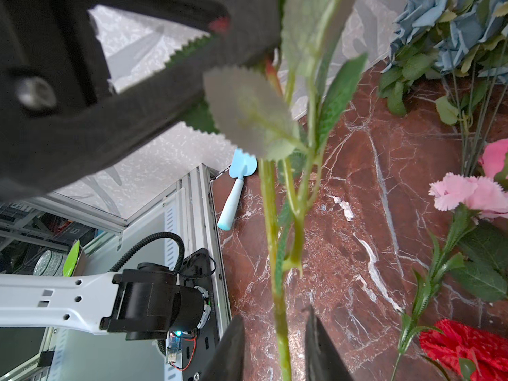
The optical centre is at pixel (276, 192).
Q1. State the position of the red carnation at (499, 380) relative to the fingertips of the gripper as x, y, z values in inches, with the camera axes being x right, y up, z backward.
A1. (6.9, -3.3, -3.2)

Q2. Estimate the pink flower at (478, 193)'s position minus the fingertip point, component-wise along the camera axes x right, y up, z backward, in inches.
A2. (7.6, 2.0, -4.7)

